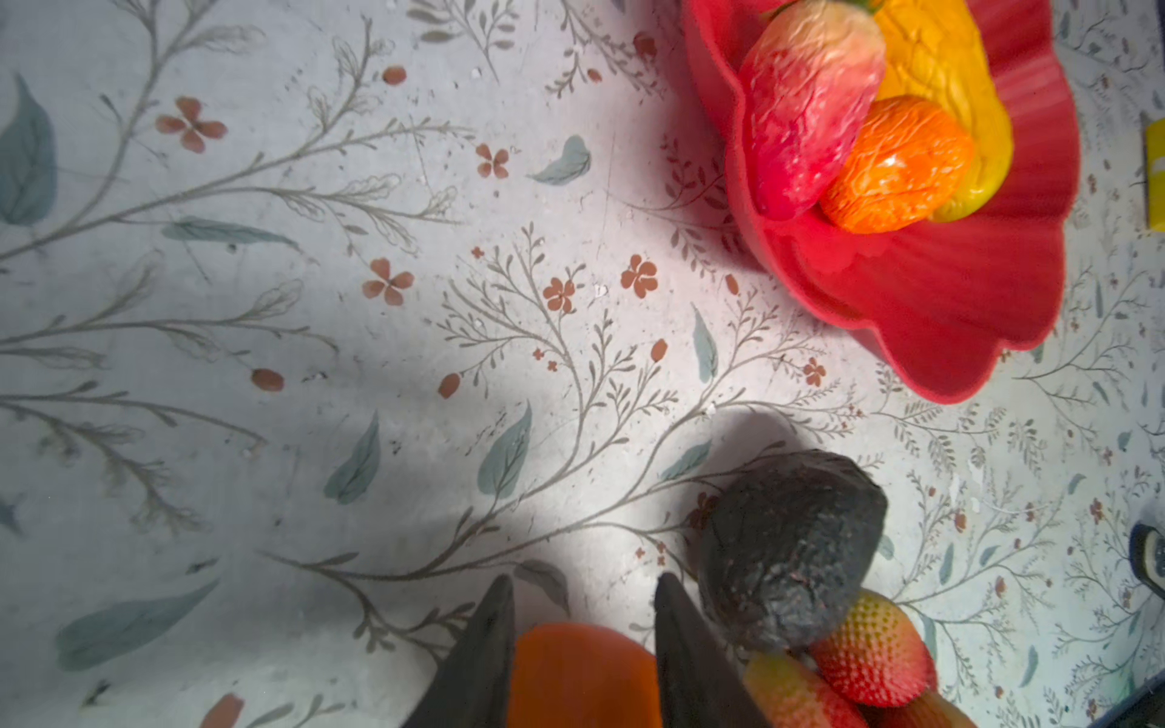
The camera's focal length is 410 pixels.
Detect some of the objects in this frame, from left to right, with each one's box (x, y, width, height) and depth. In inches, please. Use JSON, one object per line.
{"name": "red scalloped bowl", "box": [684, 0, 396, 403], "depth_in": 8.1}
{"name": "dark avocado", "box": [699, 450, 188, 202], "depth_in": 5.2}
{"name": "pink mango", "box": [739, 0, 147, 220], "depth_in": 5.9}
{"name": "orange wrinkled fruit", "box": [820, 96, 156, 138], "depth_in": 7.0}
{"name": "yellow plastic object", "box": [874, 0, 139, 222], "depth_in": 7.1}

